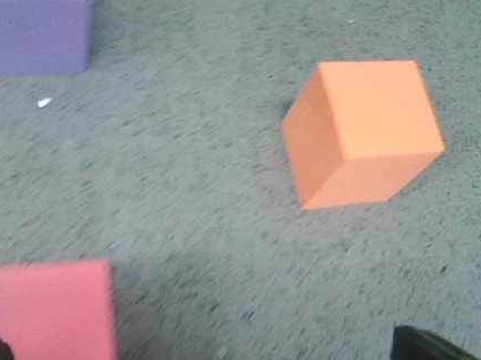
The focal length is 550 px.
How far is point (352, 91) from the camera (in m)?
0.291
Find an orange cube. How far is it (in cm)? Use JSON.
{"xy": [361, 132], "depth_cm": 28.2}
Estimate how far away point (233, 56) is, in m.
0.362
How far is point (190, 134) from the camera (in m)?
0.334
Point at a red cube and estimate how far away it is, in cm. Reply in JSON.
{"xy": [36, 342], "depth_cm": 21.3}
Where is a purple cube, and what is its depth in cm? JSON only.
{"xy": [31, 32], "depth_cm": 29.3}
